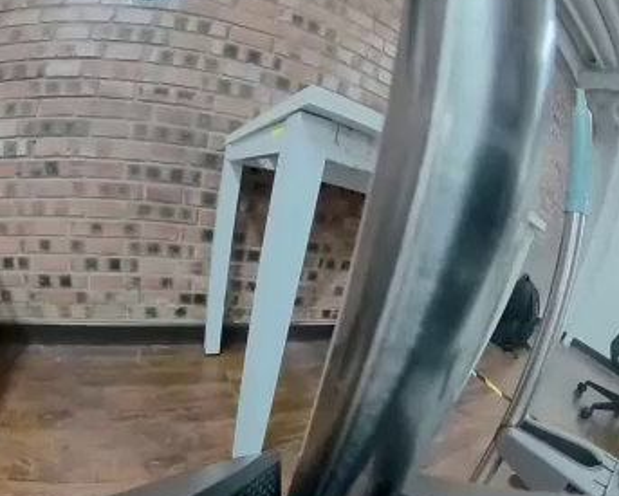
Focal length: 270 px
Relative to the camera, the spot at pixel (x=65, y=330) is deeper than the dustpan handle located at (x=430, y=219) by 68.6 cm.
Along the camera's viewing axis, the spot at pixel (x=226, y=154) is 83.1 cm out.
The distance between the lens and the spot at pixel (x=210, y=128) is 83.5 cm.
The spot at pixel (x=309, y=397) is at a depth of 82.0 cm.
From the lens, the spot at pixel (x=336, y=92) is about 98.5 cm away.
Seen from the camera, the spot at pixel (x=524, y=403) lies at a depth of 17.9 cm.
The distance between the lens and the spot at pixel (x=506, y=381) is 120.2 cm.
